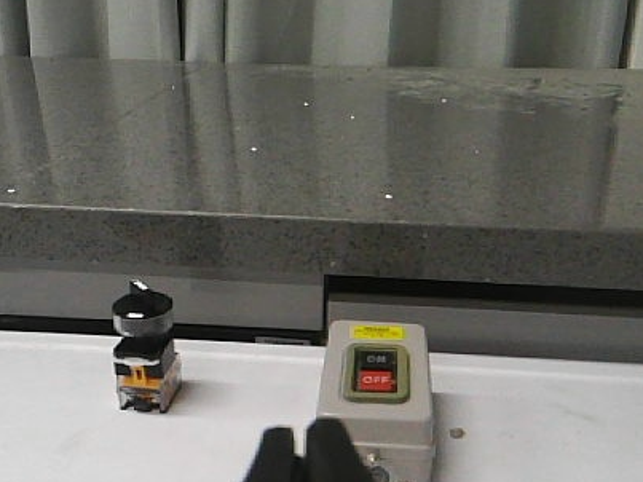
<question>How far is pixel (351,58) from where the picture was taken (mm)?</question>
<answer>1086</answer>
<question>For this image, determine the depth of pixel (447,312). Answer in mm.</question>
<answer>528</answer>
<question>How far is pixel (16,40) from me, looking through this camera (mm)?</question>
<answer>1034</answer>
